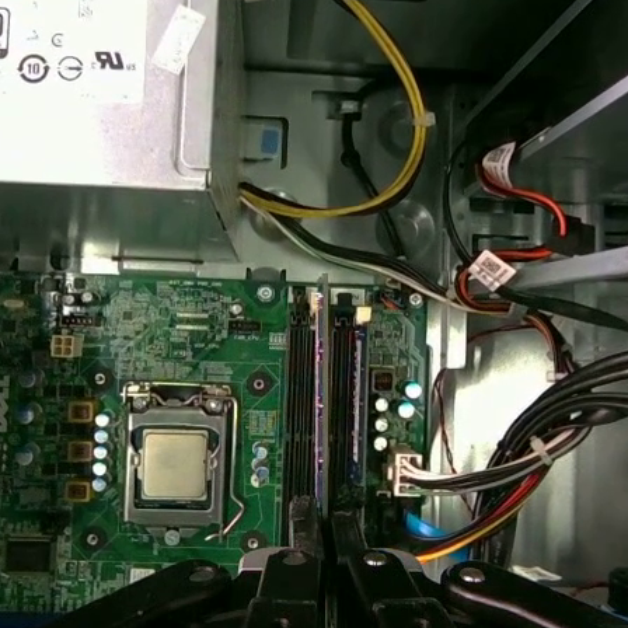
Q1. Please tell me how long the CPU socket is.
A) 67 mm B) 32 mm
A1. A)

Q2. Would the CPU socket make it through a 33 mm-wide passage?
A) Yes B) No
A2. B)

